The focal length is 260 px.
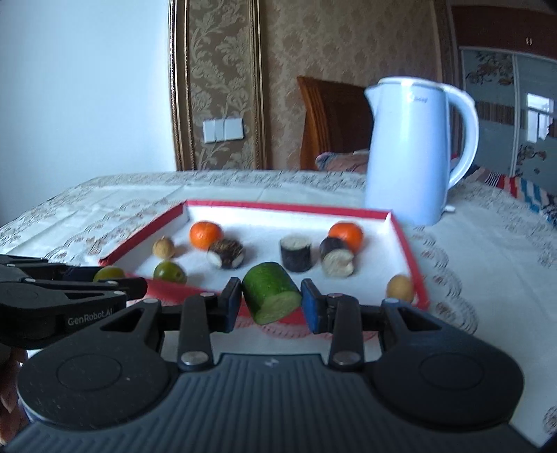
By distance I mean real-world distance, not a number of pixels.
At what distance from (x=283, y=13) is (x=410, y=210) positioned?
4.040 feet

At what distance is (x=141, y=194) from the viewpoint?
56.5 cm

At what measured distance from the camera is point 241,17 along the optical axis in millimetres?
889

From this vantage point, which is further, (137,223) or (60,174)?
(60,174)

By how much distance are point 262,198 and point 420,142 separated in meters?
0.306

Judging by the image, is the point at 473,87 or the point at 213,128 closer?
the point at 213,128

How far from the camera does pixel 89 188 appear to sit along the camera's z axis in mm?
666

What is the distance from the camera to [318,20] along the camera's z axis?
3.673 ft

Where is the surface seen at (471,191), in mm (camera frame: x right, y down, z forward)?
(524, -75, 520)

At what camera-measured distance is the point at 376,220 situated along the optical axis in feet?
1.102

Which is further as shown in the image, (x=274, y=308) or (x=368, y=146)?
(x=368, y=146)

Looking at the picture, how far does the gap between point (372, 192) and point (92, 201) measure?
2.058 feet

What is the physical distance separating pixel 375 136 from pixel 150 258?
391 mm

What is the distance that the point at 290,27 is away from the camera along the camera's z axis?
1061 millimetres

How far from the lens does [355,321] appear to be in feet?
0.241

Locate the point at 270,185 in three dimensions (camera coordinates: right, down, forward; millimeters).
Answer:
(2, -77, 573)

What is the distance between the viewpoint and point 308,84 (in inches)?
45.84

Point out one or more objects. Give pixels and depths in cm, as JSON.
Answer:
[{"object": "small tan fruit", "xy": [400, 287], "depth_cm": 20.2}]
